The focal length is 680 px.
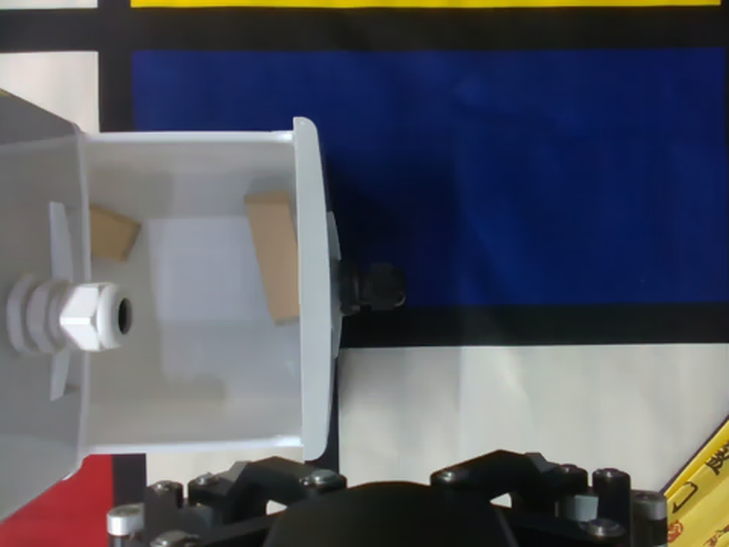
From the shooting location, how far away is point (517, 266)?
43.2cm

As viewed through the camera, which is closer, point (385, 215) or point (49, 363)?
point (49, 363)

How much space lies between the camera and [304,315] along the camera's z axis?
0.349 m

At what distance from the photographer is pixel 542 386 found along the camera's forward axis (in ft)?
1.418

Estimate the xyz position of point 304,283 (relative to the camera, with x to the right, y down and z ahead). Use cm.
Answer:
(-3.0, 0.5, 34.9)

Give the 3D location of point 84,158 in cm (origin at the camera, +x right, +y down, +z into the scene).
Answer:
(-13.7, -5.6, 34.5)

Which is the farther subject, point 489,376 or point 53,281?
point 489,376

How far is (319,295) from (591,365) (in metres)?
0.192

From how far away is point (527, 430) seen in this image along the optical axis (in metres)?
0.433

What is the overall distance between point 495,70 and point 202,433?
27.8 centimetres

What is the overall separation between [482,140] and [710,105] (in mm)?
147

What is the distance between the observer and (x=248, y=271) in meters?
0.433

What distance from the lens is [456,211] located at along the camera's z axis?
17.05 inches

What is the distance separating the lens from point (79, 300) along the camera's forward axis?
27.1cm

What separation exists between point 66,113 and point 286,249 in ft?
0.535

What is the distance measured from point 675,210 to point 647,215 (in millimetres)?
18

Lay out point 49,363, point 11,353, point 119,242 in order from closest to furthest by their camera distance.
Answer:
1. point 11,353
2. point 49,363
3. point 119,242

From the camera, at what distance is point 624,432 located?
43.1cm

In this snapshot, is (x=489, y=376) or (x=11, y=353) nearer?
(x=11, y=353)

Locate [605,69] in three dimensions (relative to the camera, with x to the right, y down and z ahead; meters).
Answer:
(0.153, -0.130, 0.428)

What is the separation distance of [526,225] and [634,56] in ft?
0.416

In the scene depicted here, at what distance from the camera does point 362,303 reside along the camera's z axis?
367 millimetres

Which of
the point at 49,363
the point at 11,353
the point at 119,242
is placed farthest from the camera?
the point at 119,242
